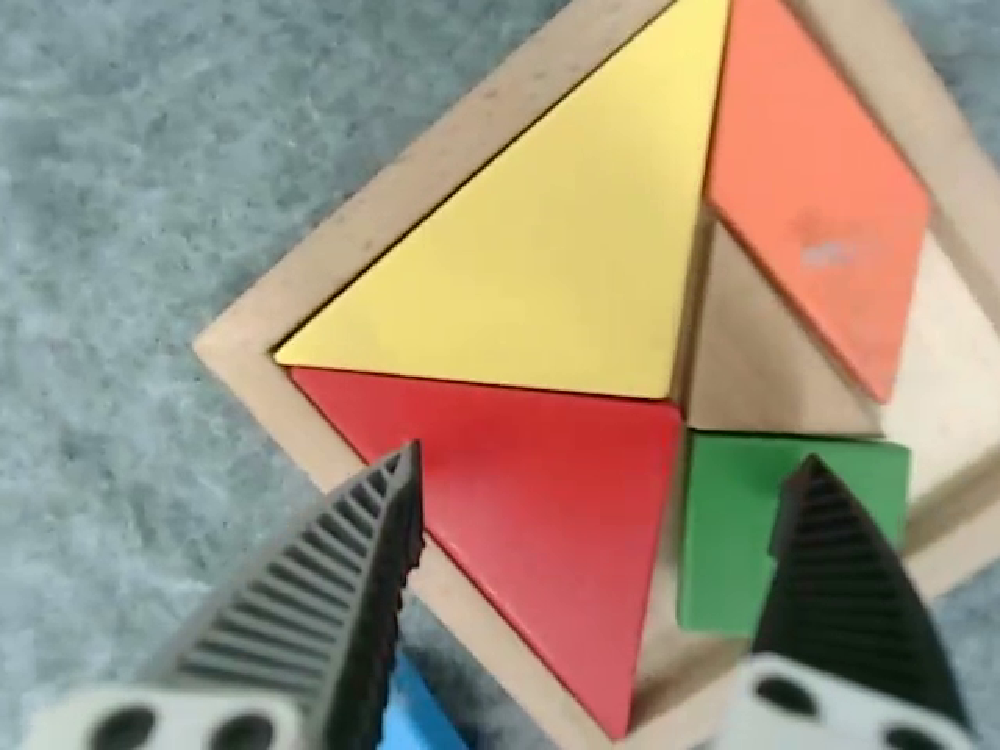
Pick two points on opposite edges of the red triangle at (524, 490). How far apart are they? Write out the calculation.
True span ≈ 4.1 cm
Edge pixels: (451, 556), (626, 400)
Apparent span = sqrt((626 - 451)^2 + (556 - 400)^2) = 234 px
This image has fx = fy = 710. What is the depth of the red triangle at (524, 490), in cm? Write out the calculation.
Distance = focal length * true span / apparent span = 710 * 4.1 / 234 = 12.4 cm
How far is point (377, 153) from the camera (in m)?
0.109
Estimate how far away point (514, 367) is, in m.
0.113
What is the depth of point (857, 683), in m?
0.074
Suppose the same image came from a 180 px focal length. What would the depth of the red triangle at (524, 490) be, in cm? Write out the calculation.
Distance = focal length * true span / apparent span = 180 * 4.1 / 234 = 3.2 cm
